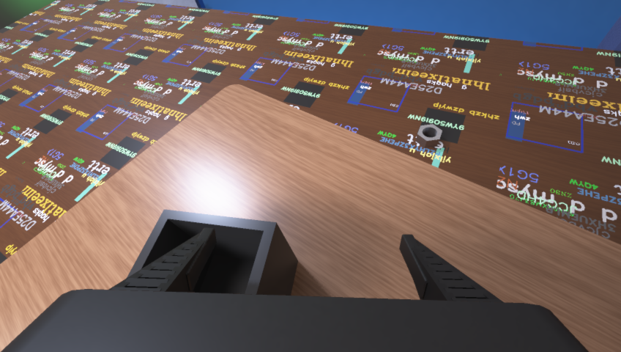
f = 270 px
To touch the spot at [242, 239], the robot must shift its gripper 4.2 centimetres to the left, 2.6 centimetres down and 3.4 centimetres forward.
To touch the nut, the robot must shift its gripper 11.2 centimetres to the right, 1.3 centimetres up and 14.5 centimetres forward.
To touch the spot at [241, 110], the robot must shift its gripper 8.3 centimetres to the left, 2.1 centimetres up and 21.7 centimetres forward.
